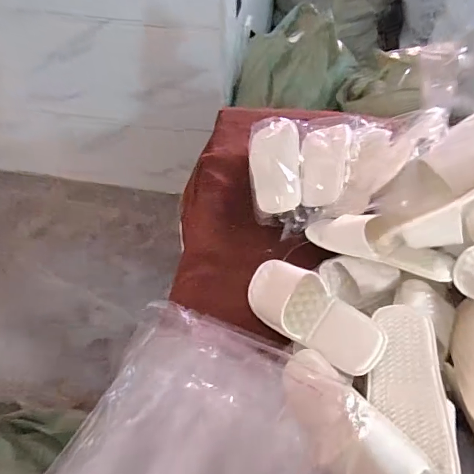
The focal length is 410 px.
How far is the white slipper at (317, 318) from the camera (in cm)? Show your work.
Opposite edges: (252, 275), (382, 355)
True size across the view ≈ 23.9 cm
Size in the image = √((382 - 252)² + (355 - 275)²) = 153 px
Depth = focal length · true size / size in the image = 410 · 23.9 / 153 = 64.0 cm
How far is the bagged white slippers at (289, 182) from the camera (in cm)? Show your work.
Opposite edges: (282, 117), (282, 240)
True size across the view ≈ 24.9 cm
Size in the image = 240 - 117 = 123 px
Depth = focal length · true size / size in the image = 410 · 24.9 / 123 = 83.0 cm
